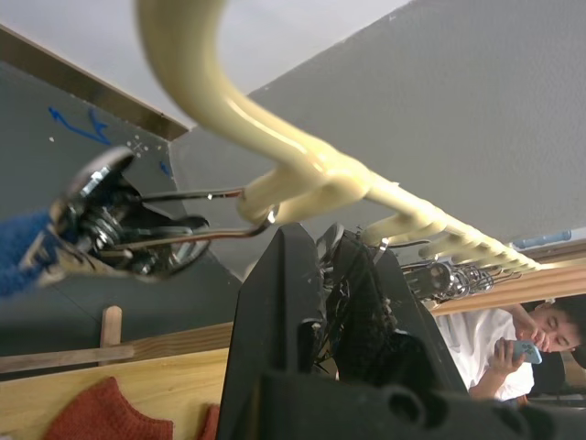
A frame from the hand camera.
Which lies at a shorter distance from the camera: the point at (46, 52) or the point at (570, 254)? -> the point at (570, 254)
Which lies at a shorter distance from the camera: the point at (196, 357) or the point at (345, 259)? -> the point at (345, 259)
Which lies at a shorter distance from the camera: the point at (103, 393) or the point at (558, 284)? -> the point at (103, 393)
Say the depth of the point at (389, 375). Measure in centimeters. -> roughly 6.5 centimeters
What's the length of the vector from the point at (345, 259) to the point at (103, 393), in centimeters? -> roughly 23.5 centimeters
